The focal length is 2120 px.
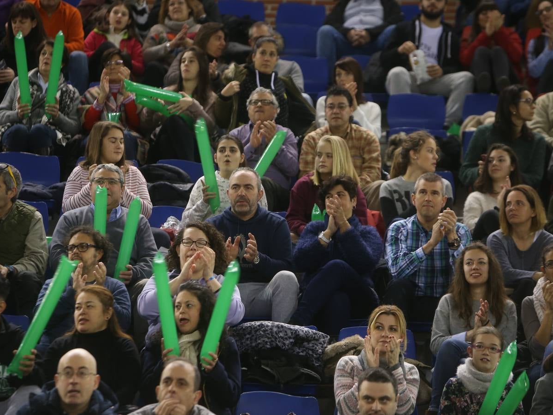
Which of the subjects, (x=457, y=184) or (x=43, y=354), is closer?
(x=43, y=354)

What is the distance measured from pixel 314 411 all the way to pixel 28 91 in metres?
4.58

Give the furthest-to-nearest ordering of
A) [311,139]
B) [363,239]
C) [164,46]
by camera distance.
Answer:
[164,46] > [311,139] > [363,239]

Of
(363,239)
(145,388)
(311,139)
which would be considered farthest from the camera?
(311,139)

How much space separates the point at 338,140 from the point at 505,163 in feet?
3.20

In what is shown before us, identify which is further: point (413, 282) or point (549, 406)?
point (413, 282)

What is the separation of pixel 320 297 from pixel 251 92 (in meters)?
3.89

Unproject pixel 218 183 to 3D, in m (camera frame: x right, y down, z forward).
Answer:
(-0.32, -0.13, 11.58)

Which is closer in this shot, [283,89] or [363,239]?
[363,239]

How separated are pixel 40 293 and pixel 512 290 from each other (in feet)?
8.16

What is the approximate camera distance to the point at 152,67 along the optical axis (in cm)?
1514

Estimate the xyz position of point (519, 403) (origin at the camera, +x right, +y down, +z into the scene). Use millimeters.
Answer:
(982, 793, 8567)

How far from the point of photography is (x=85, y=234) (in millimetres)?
9629

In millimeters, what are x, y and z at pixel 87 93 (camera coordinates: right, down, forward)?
(-1253, -755, 14010)

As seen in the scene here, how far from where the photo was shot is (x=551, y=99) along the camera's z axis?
565 inches

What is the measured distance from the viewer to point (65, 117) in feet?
44.0

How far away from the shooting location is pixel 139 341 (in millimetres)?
9935

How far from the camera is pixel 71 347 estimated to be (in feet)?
28.6

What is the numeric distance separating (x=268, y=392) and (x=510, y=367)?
3.73 feet

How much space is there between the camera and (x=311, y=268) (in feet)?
34.9

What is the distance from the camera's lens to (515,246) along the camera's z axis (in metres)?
11.0

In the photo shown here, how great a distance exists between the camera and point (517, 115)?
523 inches

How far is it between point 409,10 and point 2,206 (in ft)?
27.5
